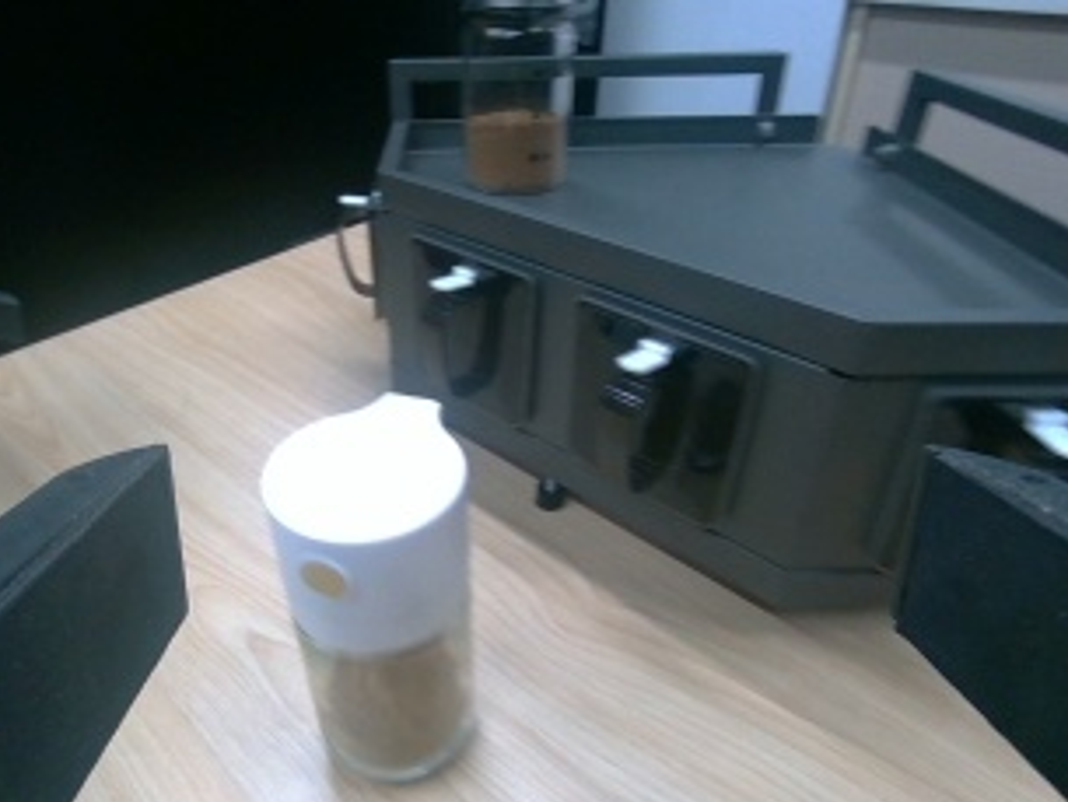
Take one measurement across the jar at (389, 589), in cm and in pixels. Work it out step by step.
True span ~ 5.6 cm
Edge pixels: (290, 614), (467, 570)
Span in the image = sqrt((467 - 290)**2 + (614 - 570)**2) = 182 px
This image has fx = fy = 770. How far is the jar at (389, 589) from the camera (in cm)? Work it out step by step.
Distance = focal length * true span / span in the image = 770 * 5.6 / 182 = 23.7 cm
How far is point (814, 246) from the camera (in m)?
0.37
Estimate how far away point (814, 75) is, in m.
1.53
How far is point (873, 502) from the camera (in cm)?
28.2
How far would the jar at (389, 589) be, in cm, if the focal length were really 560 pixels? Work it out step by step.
Distance = focal length * true span / span in the image = 560 * 5.6 / 182 = 17.2 cm
